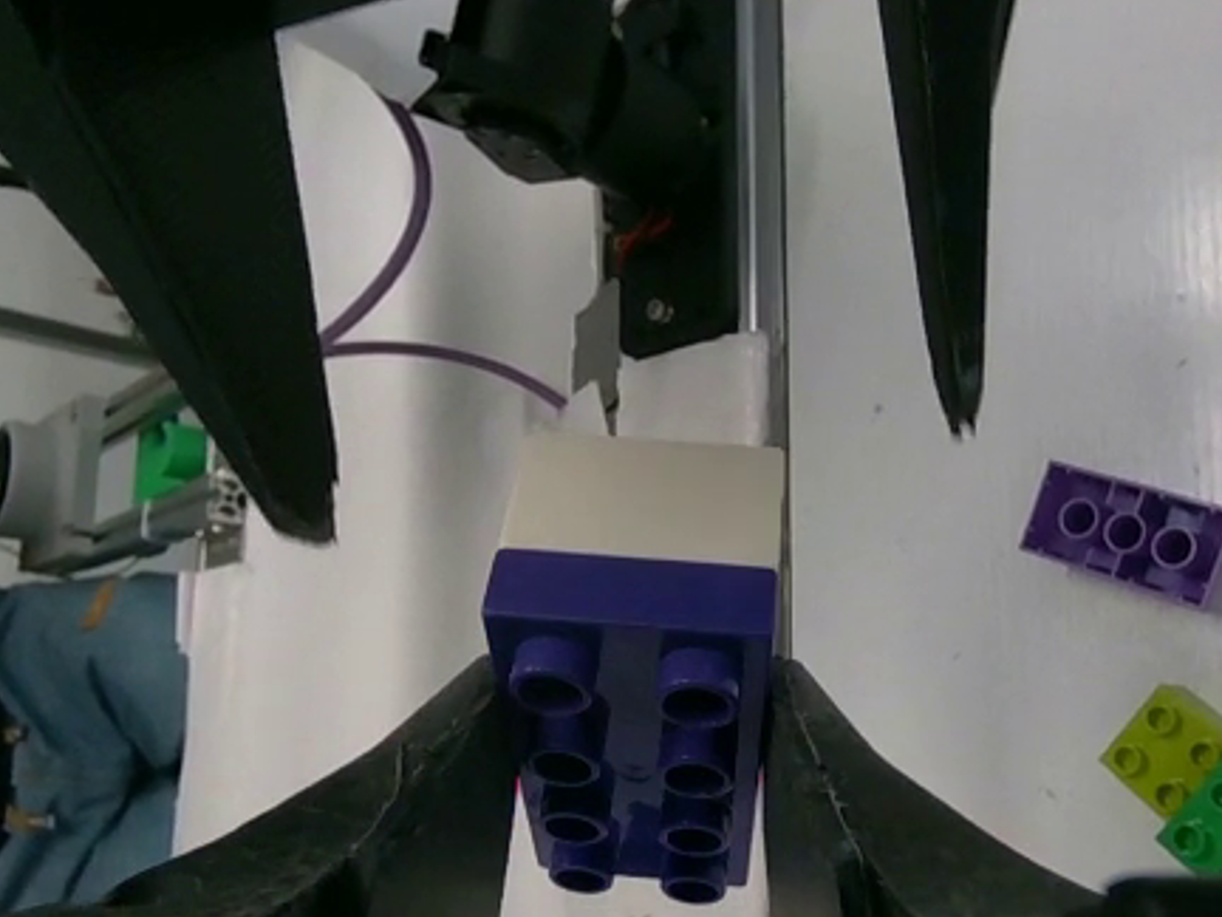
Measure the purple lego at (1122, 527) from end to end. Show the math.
Actual span ≈ 5.9 cm
Edge pixels: (1039, 499), (1221, 561)
Span in pixels = √((1221 - 1039)² + (561 - 499)²) = 192 px
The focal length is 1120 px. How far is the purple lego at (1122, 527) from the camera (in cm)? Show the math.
Depth = focal length × actual span / span in pixels = 1120 × 5.9 / 192 = 34.4 cm
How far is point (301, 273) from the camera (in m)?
0.154
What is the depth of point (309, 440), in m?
0.147
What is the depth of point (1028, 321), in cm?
40.1
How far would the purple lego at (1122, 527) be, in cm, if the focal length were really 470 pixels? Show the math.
Depth = focal length × actual span / span in pixels = 470 × 5.9 / 192 = 14.4 cm
